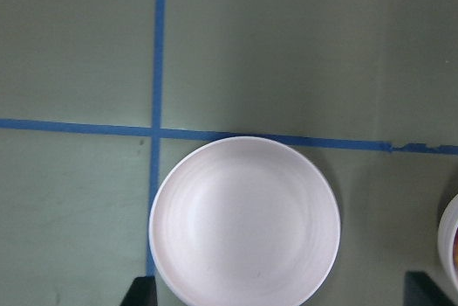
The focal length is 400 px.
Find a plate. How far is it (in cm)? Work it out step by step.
Position in the image: (244, 224)
Opposite edges: (149, 229), (339, 229)
Size in pixels = 339 - 149 = 190 px
True size: about 20.1 cm
Depth = focal length * true size / size in pixels = 400 * 20.1 / 190 = 42.3 cm
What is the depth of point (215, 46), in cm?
43.3
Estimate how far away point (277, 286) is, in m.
0.447
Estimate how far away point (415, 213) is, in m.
0.457
